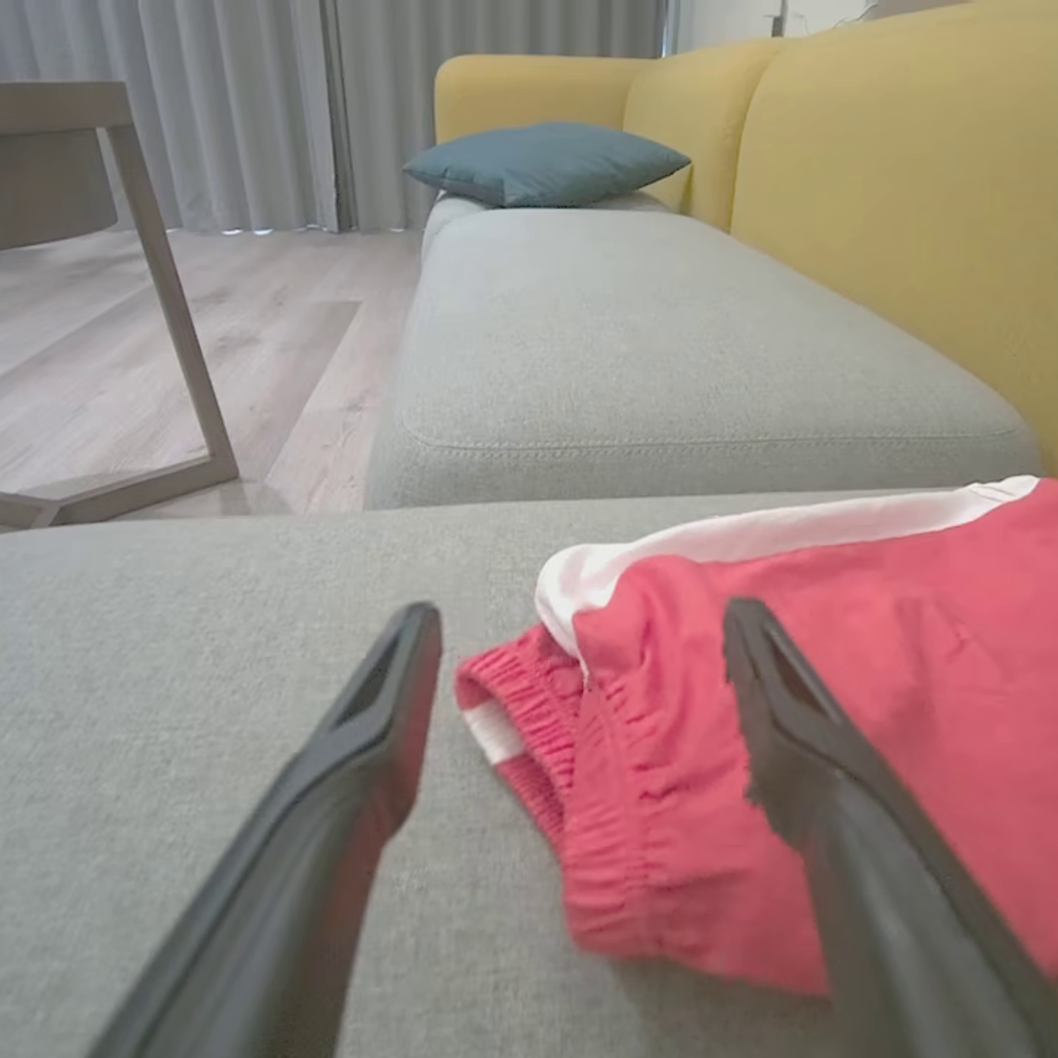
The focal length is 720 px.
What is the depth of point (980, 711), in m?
0.208
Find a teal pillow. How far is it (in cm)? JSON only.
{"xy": [560, 163], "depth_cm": 147.0}
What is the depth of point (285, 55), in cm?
295.0
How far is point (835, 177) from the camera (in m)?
1.014
